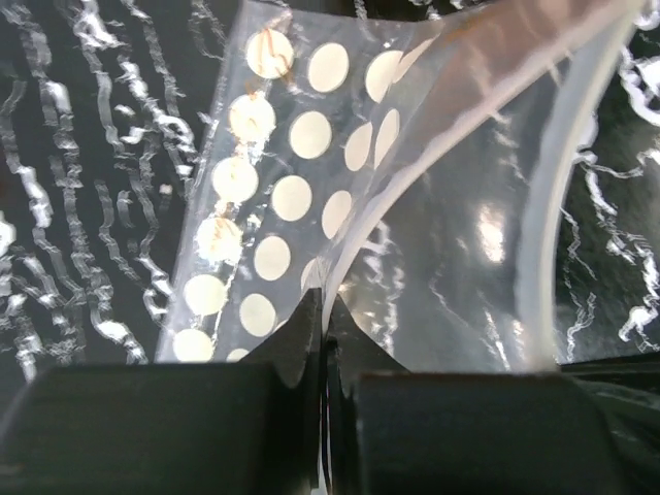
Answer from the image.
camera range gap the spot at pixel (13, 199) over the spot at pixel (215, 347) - 44 millimeters
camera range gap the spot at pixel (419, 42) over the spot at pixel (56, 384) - 202 millimeters
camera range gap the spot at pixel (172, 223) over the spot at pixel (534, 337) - 62 millimeters
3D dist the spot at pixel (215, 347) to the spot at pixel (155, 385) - 272 millimeters
